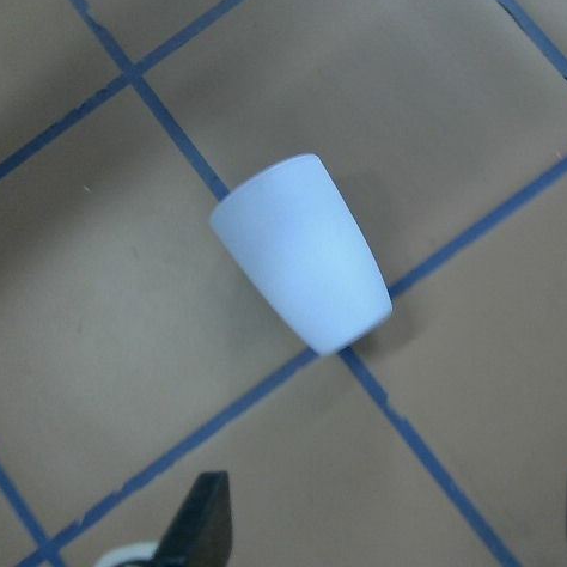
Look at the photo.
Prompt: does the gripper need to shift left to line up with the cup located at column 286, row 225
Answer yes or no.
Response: yes

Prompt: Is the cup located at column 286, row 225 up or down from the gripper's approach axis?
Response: up

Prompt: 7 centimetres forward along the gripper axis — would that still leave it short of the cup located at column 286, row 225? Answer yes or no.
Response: yes

